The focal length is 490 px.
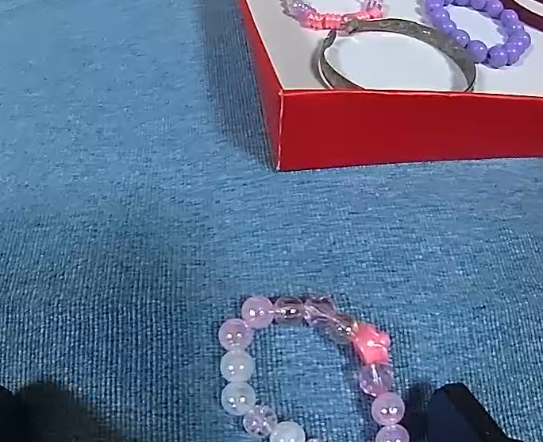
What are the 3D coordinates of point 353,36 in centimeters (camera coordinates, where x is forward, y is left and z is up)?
(20.0, -3.7, 8.0)

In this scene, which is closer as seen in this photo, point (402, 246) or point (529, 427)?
point (529, 427)

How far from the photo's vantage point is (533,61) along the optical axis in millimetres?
199

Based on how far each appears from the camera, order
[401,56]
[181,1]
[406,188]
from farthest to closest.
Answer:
[181,1]
[401,56]
[406,188]

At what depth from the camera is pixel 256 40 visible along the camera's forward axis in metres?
0.15

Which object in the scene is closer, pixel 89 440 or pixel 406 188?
pixel 89 440

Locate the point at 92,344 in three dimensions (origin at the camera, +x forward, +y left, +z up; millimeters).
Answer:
(115, 45, -31)

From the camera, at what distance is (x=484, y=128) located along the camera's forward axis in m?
0.15

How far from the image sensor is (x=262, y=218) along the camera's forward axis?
0.467ft

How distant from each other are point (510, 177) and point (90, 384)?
0.15m

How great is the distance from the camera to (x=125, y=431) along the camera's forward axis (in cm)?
10.2

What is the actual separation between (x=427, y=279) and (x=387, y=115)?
4.8 centimetres

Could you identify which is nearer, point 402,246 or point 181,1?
point 402,246

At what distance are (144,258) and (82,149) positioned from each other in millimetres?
53

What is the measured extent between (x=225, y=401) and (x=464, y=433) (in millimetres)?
54

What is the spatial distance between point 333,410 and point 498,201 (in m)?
0.09

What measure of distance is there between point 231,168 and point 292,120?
2.8cm

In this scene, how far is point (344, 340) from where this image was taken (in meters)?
0.12

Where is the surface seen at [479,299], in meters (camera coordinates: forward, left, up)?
(0.127, -0.059, -0.021)

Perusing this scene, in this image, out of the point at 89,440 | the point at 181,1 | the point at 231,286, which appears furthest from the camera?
the point at 181,1

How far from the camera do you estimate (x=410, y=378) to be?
11.4 centimetres

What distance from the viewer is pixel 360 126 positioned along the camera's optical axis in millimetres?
142

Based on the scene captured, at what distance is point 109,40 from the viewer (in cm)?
20.3
